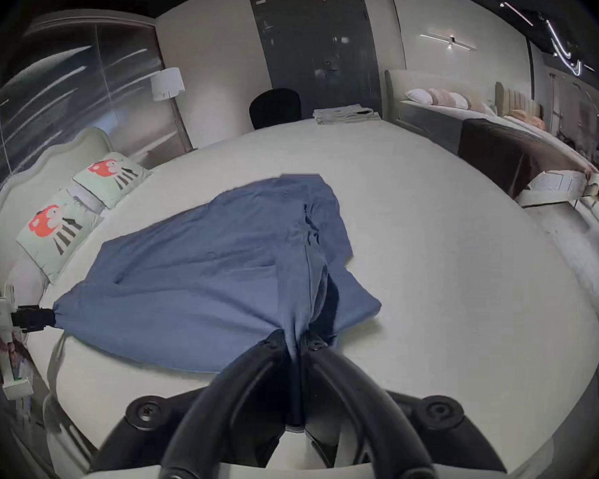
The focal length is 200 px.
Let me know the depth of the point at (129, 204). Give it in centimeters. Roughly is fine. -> 66
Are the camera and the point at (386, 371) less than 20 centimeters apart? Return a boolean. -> True
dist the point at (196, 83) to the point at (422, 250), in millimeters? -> 3043
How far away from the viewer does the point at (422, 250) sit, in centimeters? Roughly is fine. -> 21
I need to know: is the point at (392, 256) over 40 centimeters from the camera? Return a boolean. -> False
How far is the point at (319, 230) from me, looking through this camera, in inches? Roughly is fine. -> 10
